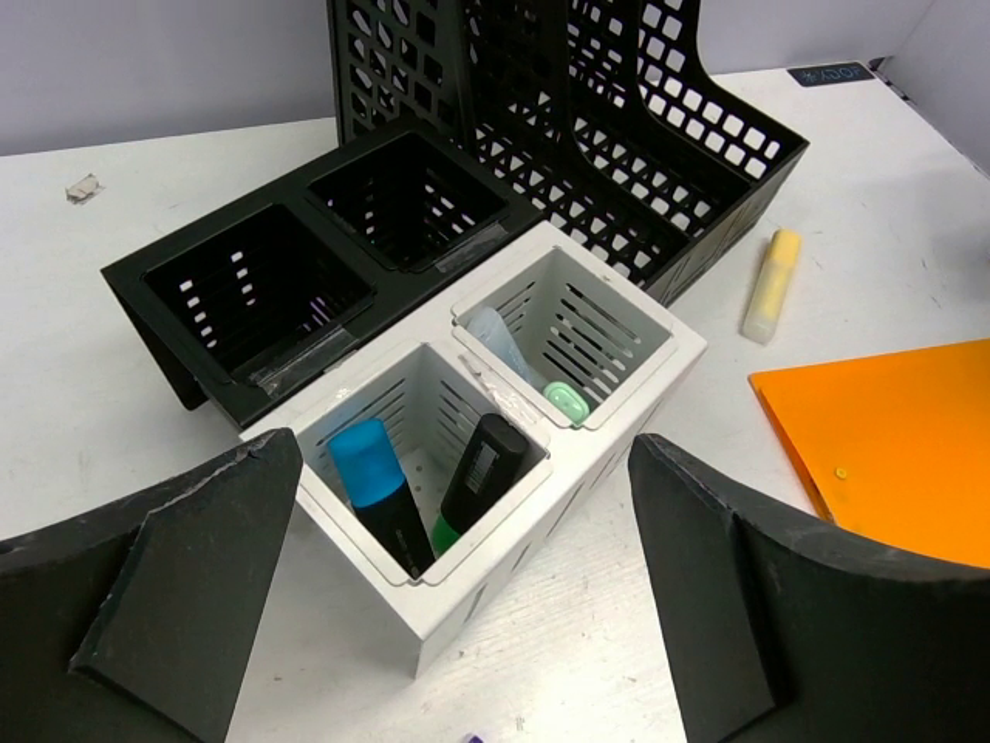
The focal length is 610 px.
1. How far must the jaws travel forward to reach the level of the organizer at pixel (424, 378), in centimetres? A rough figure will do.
Approx. 10 centimetres.
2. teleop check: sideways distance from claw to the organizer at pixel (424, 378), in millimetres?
Left 24 millimetres.
